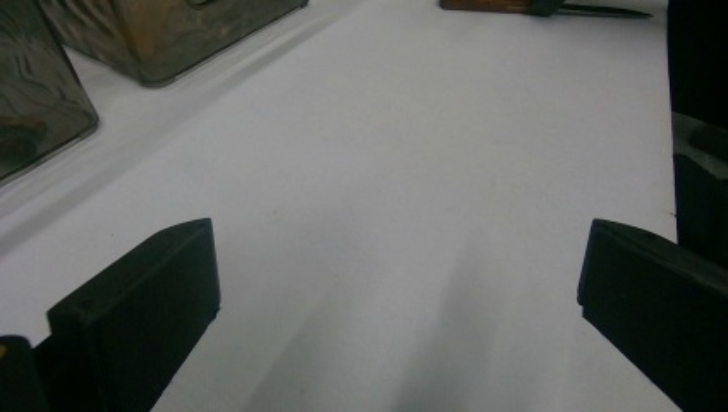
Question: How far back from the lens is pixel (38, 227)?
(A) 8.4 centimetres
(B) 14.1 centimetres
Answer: (B) 14.1 centimetres

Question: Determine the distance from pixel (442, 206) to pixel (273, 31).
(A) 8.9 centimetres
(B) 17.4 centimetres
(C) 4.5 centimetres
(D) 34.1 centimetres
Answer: (B) 17.4 centimetres

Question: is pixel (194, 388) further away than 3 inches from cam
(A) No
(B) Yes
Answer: (B) Yes

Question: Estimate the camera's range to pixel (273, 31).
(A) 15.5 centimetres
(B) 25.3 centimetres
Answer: (B) 25.3 centimetres

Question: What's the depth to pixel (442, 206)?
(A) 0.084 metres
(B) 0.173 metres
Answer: (B) 0.173 metres

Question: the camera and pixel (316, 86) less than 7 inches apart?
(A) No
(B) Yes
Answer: (A) No

